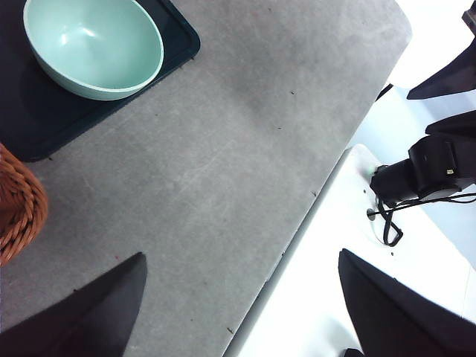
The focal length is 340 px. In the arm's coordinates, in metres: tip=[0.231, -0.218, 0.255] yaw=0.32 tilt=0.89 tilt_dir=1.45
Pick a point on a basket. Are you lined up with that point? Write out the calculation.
Basket: at (24, 201)
Spot straight below the gripper: (126, 303)
Gap right in the image: about -0.092 m
Gap up in the image: about 0.063 m
Image right, in the arm's axes = (cos(yaw), sin(yaw)) = (cos(0.32), sin(0.32)) = (0.949, 0.315)
Image up, in the arm's axes = (-sin(yaw), cos(yaw)) = (-0.315, 0.949)
Move = gap right * image right + gap up * image up = -0.092 * (0.949, 0.315) + 0.063 * (-0.315, 0.949) = (-0.107, 0.031) m
New position = tip + move = (0.231, -0.218) + (-0.107, 0.031) = (0.124, -0.187) m
Distance to move = sqrt((-0.107)^2 + 0.031^2) = 0.111 m
Lined up (within 0.02 m)? 0.111 >= 0.02, so no
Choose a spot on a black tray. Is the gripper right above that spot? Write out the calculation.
Black tray: at (42, 117)
Spot straight below the gripper: (126, 303)
Gap right in the image: about -0.102 m
Gap up in the image: about 0.160 m
Image right, in the arm's axes = (cos(yaw), sin(yaw)) = (cos(0.32), sin(0.32)) = (0.949, 0.315)
Image up, in the arm's axes = (-sin(yaw), cos(yaw)) = (-0.315, 0.949)
Move = gap right * image right + gap up * image up = -0.102 * (0.949, 0.315) + 0.160 * (-0.315, 0.949) = (-0.147, 0.120) m
New position = tip + move = (0.231, -0.218) + (-0.147, 0.120) = (0.084, -0.098) m
Distance to move = sqrt((-0.147)^2 + 0.120^2) = 0.190 m
Lined up (within 0.02 m)? 0.190 >= 0.02, so no
